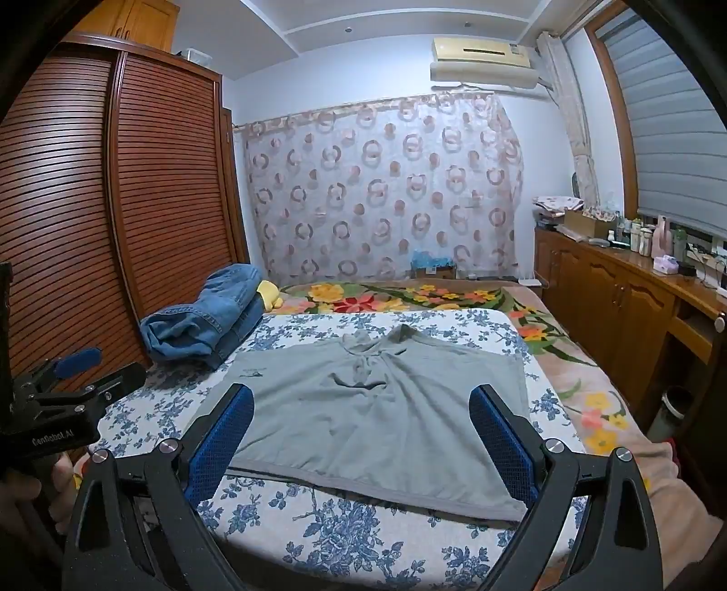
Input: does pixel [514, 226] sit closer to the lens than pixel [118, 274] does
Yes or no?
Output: No.
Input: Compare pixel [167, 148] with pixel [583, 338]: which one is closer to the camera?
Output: Pixel [167, 148].
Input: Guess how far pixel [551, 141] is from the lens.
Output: 1.65 metres.
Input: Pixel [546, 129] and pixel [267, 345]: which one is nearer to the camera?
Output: Pixel [267, 345].
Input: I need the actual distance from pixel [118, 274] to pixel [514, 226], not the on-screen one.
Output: 2.51 metres.
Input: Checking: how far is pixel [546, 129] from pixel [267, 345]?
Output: 2.59 metres.
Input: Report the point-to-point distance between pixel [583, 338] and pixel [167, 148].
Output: 2.41 metres.
